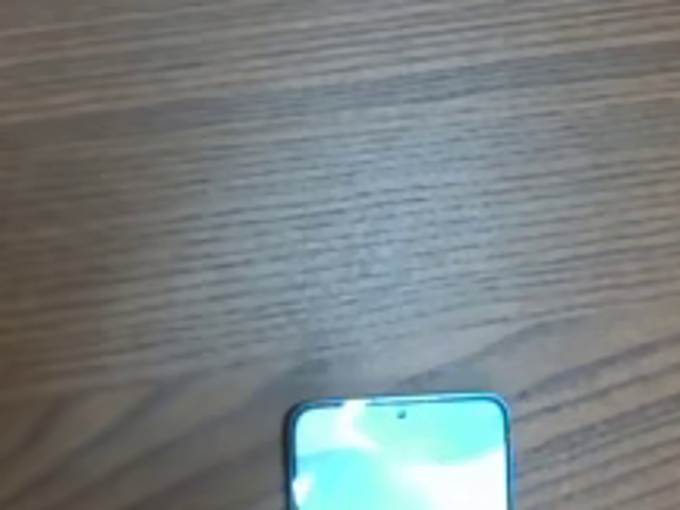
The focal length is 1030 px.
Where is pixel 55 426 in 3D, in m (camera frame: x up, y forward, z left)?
(-0.056, 0.334, 0.091)

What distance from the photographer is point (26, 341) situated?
1.099ft

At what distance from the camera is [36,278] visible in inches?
13.25

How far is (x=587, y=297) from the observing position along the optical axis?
359 mm

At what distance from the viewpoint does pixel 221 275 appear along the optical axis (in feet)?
1.128

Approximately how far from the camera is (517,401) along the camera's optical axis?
1.160ft

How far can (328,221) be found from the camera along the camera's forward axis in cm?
35.0

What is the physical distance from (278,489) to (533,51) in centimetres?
17.6

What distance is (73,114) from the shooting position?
1.122 feet

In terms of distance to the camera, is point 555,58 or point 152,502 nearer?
point 152,502

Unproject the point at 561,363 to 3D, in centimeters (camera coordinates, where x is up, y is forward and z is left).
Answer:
(-3.9, 35.6, -7.9)

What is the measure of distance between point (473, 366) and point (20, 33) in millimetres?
185

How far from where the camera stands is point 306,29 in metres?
0.353

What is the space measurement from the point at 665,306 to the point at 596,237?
0.036 m

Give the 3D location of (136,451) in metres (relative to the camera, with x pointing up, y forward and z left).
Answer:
(-0.065, 0.336, 0.066)

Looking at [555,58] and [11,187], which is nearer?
[11,187]

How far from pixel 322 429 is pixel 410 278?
6.0cm

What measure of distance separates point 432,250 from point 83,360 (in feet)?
0.399

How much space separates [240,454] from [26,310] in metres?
0.083

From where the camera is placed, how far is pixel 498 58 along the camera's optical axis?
1.185 feet

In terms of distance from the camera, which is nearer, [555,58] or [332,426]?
[332,426]
